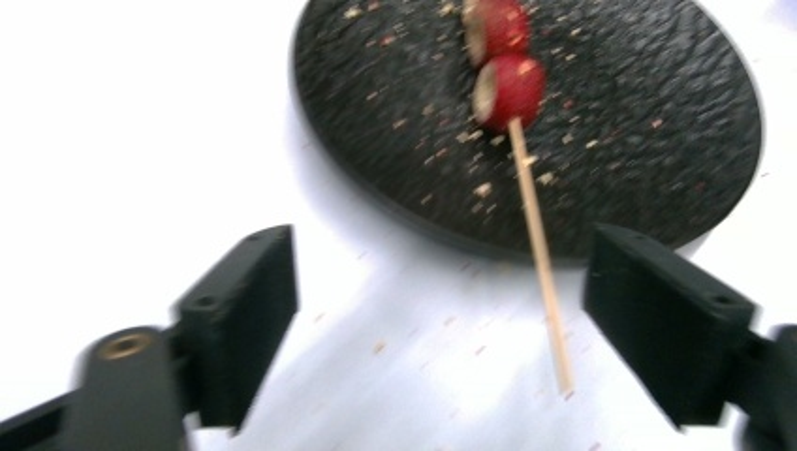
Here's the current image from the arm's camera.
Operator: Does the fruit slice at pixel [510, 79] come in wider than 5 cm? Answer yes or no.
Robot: no
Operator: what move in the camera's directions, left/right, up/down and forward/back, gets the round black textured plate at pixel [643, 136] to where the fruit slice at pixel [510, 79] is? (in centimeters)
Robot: left 6.5 cm, up 1.7 cm, back 2.1 cm
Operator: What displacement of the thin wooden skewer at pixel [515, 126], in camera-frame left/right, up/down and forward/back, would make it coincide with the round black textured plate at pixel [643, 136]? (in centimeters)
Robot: right 6.2 cm, down 0.0 cm, forward 1.6 cm
